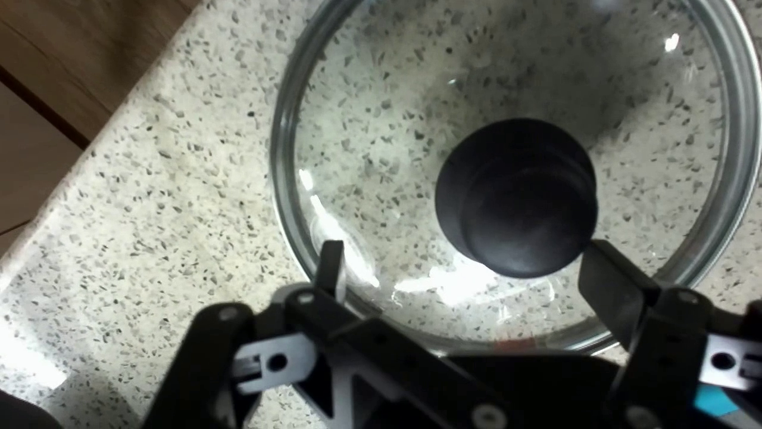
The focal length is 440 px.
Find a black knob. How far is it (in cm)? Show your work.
Pixel: (524, 203)
Edges: (434, 198), (596, 198)
Size in the image = 596 - 434 = 162 px
Physical size: about 5.2 cm
Distance from the camera = focal length * physical size / size in the image = 440 * 5.2 / 162 = 14.1 cm
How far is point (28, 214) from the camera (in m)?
0.810
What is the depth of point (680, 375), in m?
0.082
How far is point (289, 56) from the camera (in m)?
0.177
